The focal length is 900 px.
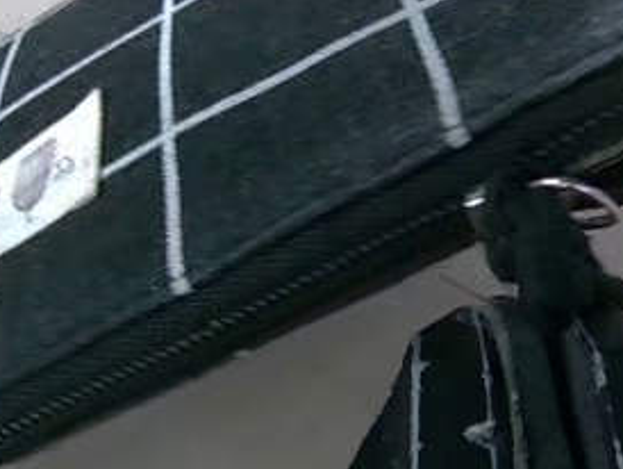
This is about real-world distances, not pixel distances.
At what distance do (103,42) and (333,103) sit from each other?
6.8 cm

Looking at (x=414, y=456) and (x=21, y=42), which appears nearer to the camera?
(x=414, y=456)

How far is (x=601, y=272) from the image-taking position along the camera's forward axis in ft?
0.287

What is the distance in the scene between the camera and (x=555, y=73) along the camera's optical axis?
0.302 feet

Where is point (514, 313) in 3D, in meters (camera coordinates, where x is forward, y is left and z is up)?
(0.090, -0.021, -0.008)

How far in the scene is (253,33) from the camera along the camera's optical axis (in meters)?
0.135

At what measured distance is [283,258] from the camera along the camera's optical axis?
0.099 metres

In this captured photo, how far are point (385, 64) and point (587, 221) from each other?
3.2 cm

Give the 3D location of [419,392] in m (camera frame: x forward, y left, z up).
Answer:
(0.077, -0.009, -0.014)

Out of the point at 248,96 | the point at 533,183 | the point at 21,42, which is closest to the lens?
the point at 533,183

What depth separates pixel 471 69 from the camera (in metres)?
0.100

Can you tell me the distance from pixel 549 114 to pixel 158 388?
0.056 metres

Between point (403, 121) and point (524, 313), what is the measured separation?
1.02 inches

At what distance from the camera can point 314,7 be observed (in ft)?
0.429

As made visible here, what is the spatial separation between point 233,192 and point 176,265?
0.037 feet

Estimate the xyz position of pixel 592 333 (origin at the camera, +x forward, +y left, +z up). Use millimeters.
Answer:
(81, -26, -9)

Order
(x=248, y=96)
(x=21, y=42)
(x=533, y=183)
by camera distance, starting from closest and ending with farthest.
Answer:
(x=533, y=183), (x=248, y=96), (x=21, y=42)

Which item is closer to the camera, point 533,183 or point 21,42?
point 533,183

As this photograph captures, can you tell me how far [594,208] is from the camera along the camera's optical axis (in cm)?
9.6

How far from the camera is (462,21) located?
109 mm

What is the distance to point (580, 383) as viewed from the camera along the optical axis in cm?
7.4

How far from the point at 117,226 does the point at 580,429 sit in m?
0.078

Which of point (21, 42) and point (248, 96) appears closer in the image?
point (248, 96)
